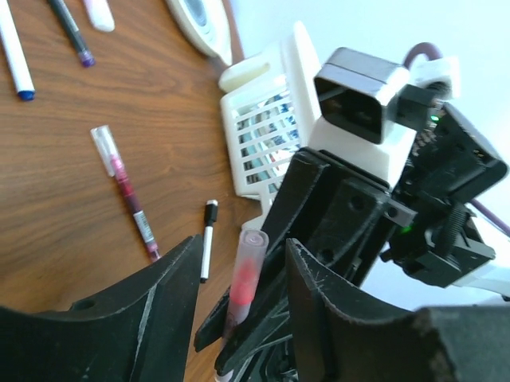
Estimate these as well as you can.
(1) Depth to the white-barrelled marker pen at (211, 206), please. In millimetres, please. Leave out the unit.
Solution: 409
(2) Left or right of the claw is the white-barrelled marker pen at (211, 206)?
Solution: left
